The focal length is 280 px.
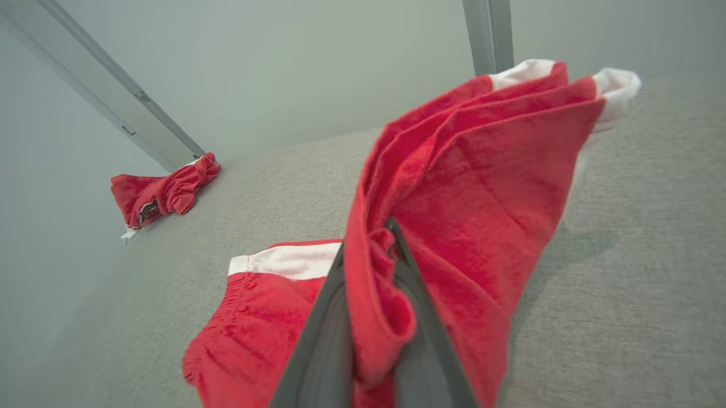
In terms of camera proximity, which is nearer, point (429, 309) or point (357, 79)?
point (429, 309)

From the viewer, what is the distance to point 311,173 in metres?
0.366

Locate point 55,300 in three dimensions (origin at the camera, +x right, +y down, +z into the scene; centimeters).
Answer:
(-79.7, 25.3, 68.2)

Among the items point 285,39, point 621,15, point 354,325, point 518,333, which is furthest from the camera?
point 285,39

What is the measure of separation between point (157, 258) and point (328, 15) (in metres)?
0.529

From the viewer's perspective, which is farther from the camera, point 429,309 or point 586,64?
point 586,64

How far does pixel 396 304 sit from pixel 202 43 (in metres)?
0.848

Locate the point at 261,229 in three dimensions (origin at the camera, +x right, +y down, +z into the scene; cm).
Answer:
(-11.7, 3.1, 32.2)

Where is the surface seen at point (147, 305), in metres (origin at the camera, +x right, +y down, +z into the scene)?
(-0.260, 0.124, 0.329)

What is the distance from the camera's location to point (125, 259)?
0.454m

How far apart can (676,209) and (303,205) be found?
0.990 feet

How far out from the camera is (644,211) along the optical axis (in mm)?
169

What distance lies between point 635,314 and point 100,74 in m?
1.220

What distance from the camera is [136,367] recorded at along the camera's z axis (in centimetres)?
27.4

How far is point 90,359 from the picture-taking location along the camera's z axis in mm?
322

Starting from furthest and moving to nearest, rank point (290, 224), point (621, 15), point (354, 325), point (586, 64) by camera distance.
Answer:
1. point (586, 64)
2. point (621, 15)
3. point (290, 224)
4. point (354, 325)

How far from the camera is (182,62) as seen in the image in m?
0.744

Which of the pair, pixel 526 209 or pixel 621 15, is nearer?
pixel 526 209

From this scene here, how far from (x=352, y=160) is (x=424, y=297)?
0.951 feet

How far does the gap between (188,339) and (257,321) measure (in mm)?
146

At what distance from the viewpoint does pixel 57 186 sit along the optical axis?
2.295 feet

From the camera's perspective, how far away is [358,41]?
0.574 meters

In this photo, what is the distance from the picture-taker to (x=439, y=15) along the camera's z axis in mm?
498
